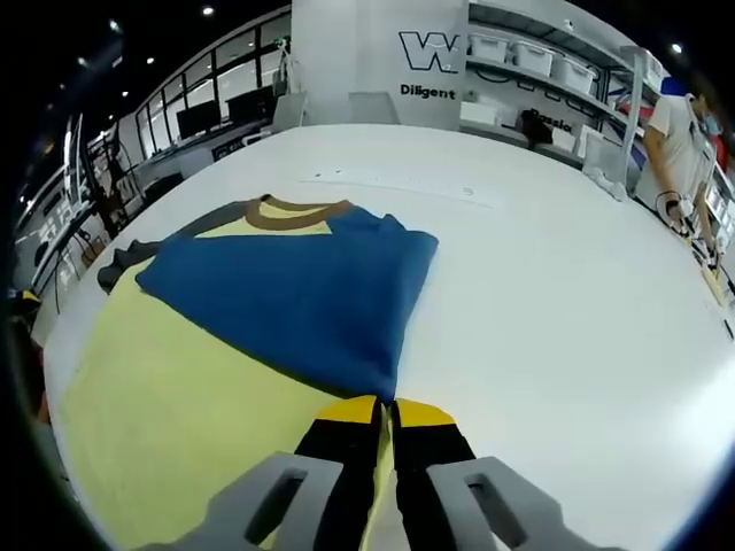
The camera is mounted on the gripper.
1. Order the surface at (315,388) and the surface at (254,191) by distance to the camera: which is closest?
(a) the surface at (315,388)
(b) the surface at (254,191)
(a) the surface at (315,388)
2. By how much does the camera's distance to the surface at (377,130) exceed its distance to the surface at (446,364)?
(a) 51.4 centimetres
(b) 35.6 centimetres
(a) 51.4 centimetres
3. Tell me the distance from the camera to the surface at (433,277).
(a) 8.9 centimetres
(b) 2.0 centimetres
(c) 4.2 centimetres
(d) 18.6 centimetres
(d) 18.6 centimetres
4. Is the surface at (230,180) more remote from the camera than the surface at (404,189)?
(a) Yes
(b) No
(a) Yes
5. Quick check: how far is the surface at (404,189) from the surface at (315,388)?
(a) 26.7 centimetres
(b) 57.9 centimetres
(c) 272.9 centimetres
(d) 125.7 centimetres
(a) 26.7 centimetres
